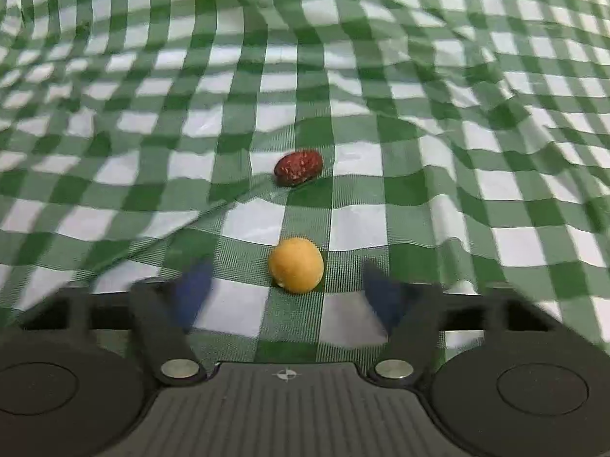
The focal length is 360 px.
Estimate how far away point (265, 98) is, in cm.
30.6
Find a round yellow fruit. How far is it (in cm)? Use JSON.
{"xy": [295, 263], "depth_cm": 16.8}
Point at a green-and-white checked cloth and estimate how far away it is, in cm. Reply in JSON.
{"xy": [457, 25], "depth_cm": 37.1}
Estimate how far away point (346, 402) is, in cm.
4.9
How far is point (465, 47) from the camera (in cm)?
32.5
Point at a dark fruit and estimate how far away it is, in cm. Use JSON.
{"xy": [297, 167], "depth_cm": 22.8}
